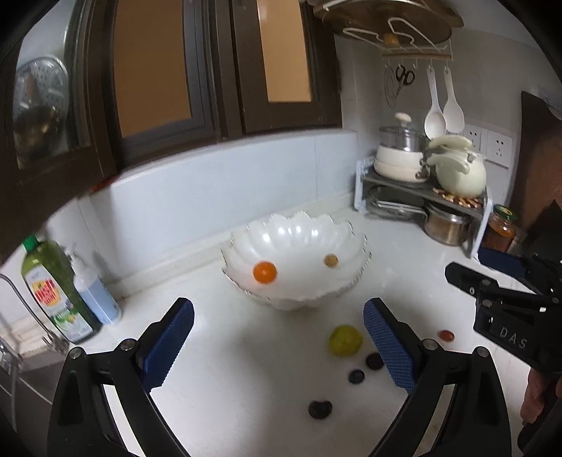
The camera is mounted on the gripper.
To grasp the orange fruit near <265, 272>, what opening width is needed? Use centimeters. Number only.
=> 4.6
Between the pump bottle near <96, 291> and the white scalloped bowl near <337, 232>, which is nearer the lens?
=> pump bottle
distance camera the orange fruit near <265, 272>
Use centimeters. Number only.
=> 39.4
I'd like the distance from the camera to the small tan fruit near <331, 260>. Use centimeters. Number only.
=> 42.1
